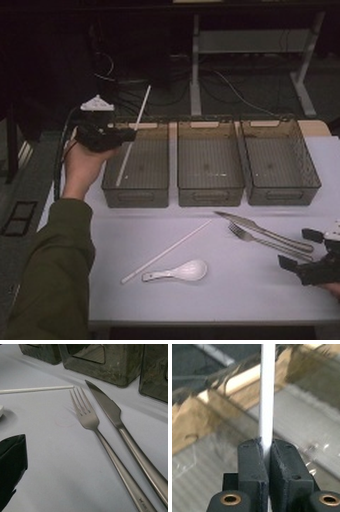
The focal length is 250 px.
Of the point at <206, 374> and the point at <185, 454>, which sits deeper in the scene?
point at <206, 374>
Distance from the point at <232, 438> to the point at <298, 401> in millimeters?
175
Which of these is closer to the viewer: the point at <298, 401> or the point at <204, 433>?
point at <204, 433>
Can you see whether the point at <315, 351> or the point at <232, 438> is farther from the camera?
point at <315, 351>
Find the real distance, not the image one, between the point at <330, 428> and the point at <204, 433>. I need it in millimeters.
183
camera to the point at <330, 428> distance pls
I need it in millimeters.
369
What's the length of the vector from the point at <185, 454> to the point at <206, 374> in millimeters?
1347
